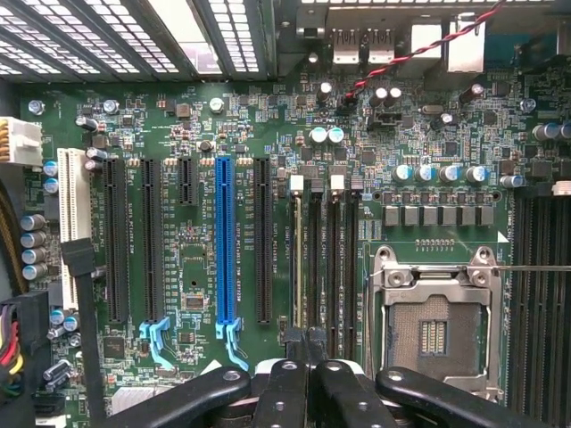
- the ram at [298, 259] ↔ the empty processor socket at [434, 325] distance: 8.5 centimeters
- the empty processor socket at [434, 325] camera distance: 19.6 centimeters
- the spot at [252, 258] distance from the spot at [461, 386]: 13.7 centimeters
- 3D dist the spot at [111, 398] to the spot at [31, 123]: 16.0 centimeters
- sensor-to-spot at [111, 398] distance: 19.4 centimeters
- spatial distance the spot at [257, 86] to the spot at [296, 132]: 3.3 centimeters
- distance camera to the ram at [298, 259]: 19.3 centimeters
